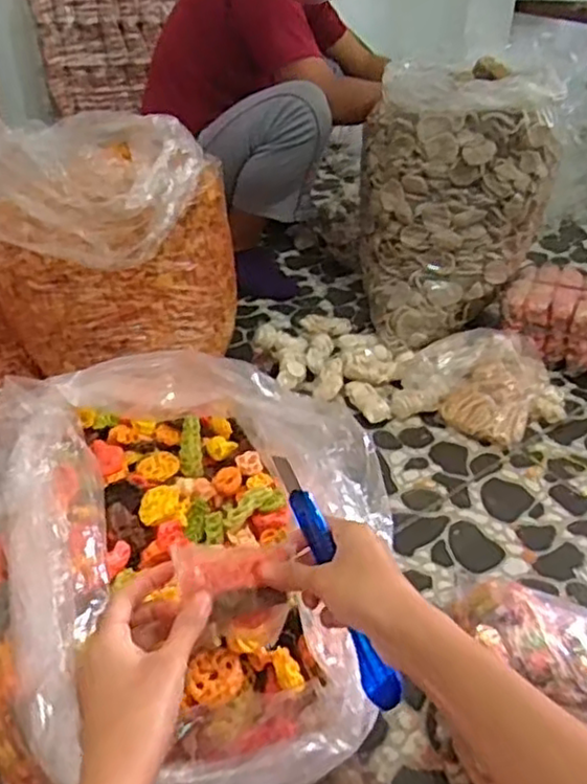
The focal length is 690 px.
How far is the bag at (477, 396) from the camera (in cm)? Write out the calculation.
Edges: (390, 401), (564, 401)
True size ≈ 32.5 cm
Size in pixels = 564 - 390 = 174 px
Distance from the camera = focal length × true size / size in pixels = 690 × 32.5 / 174 = 128.9 cm
